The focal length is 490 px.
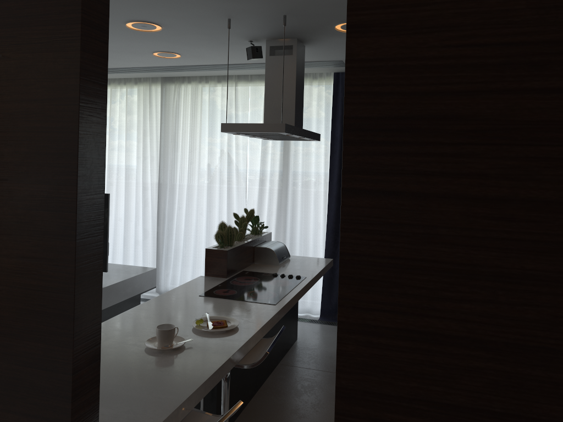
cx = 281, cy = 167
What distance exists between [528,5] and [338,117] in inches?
161

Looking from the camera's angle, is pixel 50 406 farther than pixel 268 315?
No

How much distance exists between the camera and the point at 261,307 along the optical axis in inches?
111

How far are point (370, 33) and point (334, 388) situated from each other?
312 centimetres

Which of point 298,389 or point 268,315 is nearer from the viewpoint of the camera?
point 268,315

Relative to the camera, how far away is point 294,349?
4.20 m

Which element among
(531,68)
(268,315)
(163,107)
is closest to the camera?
(531,68)

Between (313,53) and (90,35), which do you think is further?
(313,53)

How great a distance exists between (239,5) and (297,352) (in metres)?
2.85

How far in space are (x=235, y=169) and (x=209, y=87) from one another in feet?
3.18

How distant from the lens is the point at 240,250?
376 cm

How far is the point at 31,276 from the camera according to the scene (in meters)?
1.24

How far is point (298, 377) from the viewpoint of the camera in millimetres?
3642

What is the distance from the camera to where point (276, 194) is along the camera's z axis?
5297 millimetres

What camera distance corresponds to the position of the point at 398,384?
972mm

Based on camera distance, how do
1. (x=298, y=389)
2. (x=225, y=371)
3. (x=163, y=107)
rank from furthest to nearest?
1. (x=163, y=107)
2. (x=298, y=389)
3. (x=225, y=371)

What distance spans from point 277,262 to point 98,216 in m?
2.83

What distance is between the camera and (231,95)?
537 cm

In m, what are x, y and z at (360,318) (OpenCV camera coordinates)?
(0.16, 0.31, 0.99)

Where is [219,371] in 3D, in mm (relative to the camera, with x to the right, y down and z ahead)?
(-256, 837, 1992)

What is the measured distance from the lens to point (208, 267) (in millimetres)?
3558

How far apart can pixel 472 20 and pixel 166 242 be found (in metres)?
5.09

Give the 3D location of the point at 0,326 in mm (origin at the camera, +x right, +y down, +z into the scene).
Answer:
(-732, 413, 1266)
